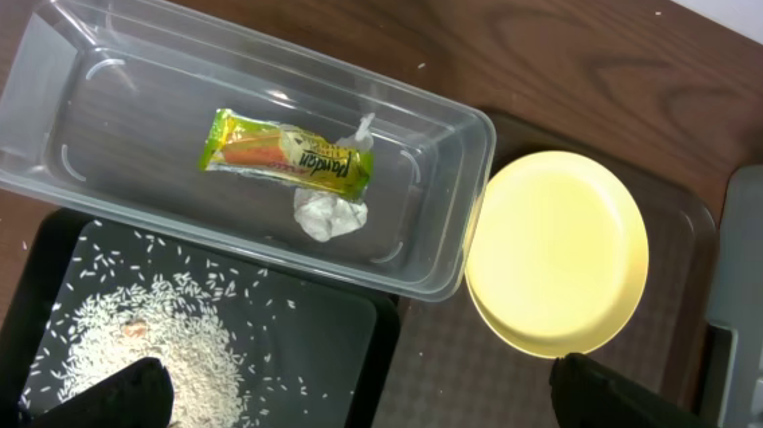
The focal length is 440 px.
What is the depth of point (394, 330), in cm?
38.1
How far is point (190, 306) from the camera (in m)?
0.353
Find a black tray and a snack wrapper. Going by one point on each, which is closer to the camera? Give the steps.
Black tray: pixel (329, 340), depth ≈ 37.2 cm
Snack wrapper: pixel (254, 148), depth ≈ 33.7 cm
Compare the depths: 33.7 < 37.2
Closer: snack wrapper
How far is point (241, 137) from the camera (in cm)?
33.9
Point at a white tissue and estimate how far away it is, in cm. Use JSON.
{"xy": [329, 216], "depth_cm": 34.4}
